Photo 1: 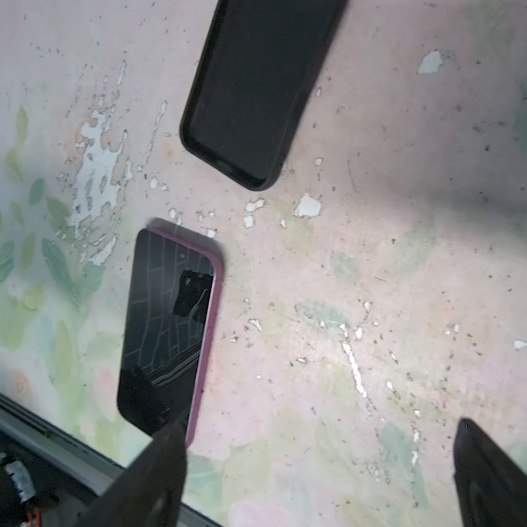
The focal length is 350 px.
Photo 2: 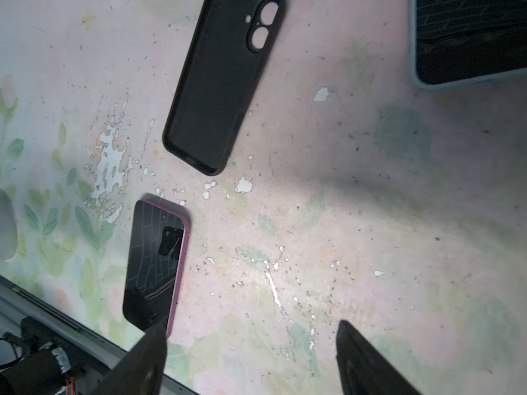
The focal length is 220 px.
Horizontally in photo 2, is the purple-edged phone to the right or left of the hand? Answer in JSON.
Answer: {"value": "left"}
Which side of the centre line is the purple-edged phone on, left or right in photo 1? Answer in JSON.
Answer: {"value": "left"}
